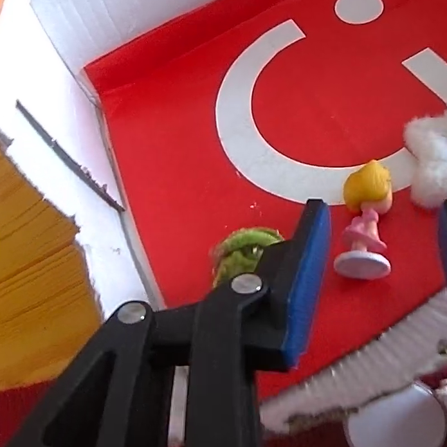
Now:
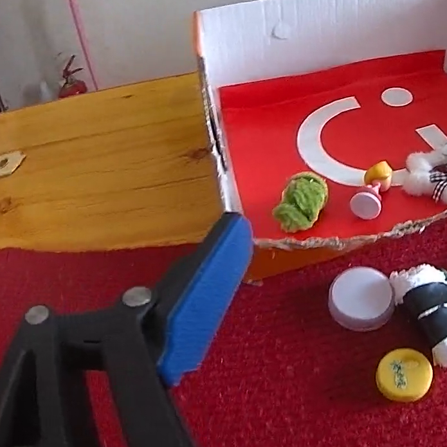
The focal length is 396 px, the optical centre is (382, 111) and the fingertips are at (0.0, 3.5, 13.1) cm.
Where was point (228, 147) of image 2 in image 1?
[117, 164]
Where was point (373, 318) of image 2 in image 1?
out of view
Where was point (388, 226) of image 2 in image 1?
[406, 290]
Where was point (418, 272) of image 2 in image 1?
out of view
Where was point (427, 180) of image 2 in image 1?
out of view
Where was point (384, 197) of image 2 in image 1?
[385, 230]
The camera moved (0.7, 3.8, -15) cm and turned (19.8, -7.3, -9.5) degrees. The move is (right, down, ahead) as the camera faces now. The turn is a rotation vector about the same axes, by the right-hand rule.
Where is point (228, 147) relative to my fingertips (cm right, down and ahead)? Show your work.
In image 1: (117, 164)
Lens distortion: large, but it has little effect on this depth
Without the rotation = (117, 164) rotated by (-19.8, 7.3, 9.5) degrees = (149, 262)
Shift in y = 262 - 147 = 115 px
Pixels from centre = 262 - 111 = 151 px
Depth = (focal length * move down - pixels from centre * move ahead) / shift = (396 * 3.8 - 151 * (-15)) / 115 = (1504.8 - (-2265)) / 115 = 3769.8 / 115 = 32.8 cm
Right of the camera ≈ -13.5 cm
Down from the camera ≈ 3.2 cm
From the fingertips = (right, down, depth) - fingertips = (-13.5, 3.2, 32.8) - (0.0, 3.5, 13.1) = (-13.5, -0.3, 19.7) cm
Between the fingers? no
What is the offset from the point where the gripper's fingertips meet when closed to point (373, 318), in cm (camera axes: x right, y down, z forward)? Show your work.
In image 1: out of view, so can't triangulate
Depth by eye ≈ 20.2 cm
Right of the camera ≈ -0.5 cm
Down from the camera ≈ 11.7 cm
From the fingertips = (right, down, depth) - fingertips = (-0.5, 11.7, 20.2) - (0.0, 3.5, 13.1) = (-0.5, 8.2, 7.1) cm
Between the fingers? no
